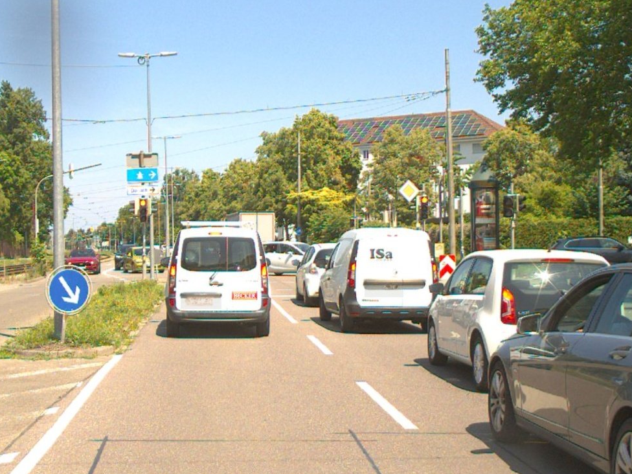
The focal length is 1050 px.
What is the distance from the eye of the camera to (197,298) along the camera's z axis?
56.1ft

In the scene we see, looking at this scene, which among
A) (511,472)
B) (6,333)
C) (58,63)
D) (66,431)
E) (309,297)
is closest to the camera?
(511,472)

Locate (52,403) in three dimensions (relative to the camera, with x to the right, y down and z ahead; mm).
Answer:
(-2570, 1547, 10015)

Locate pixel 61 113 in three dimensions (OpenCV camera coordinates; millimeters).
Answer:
(-3741, -1733, 15147)

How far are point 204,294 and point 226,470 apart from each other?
32.9 ft

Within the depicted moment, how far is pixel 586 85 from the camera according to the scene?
191 feet

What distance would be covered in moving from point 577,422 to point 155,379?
19.8 ft

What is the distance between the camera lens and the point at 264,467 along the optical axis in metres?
7.23

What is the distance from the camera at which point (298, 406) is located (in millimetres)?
10077

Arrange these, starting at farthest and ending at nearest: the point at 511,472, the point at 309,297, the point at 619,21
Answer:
the point at 619,21, the point at 309,297, the point at 511,472

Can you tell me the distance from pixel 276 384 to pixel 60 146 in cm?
566

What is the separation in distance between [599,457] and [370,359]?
25.2 feet

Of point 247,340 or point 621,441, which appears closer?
point 621,441

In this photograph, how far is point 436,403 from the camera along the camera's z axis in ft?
33.8

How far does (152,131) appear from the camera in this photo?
4097 centimetres

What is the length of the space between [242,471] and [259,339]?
948cm

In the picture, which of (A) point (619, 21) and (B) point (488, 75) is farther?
(B) point (488, 75)

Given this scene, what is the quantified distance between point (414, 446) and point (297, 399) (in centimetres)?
248

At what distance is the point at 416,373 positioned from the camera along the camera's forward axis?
1270cm

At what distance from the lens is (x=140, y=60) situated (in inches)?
1616

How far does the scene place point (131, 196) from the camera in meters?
40.7

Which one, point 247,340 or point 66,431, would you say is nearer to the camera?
point 66,431

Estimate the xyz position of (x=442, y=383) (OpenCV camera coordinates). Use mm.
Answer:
(1395, 1551, 11733)
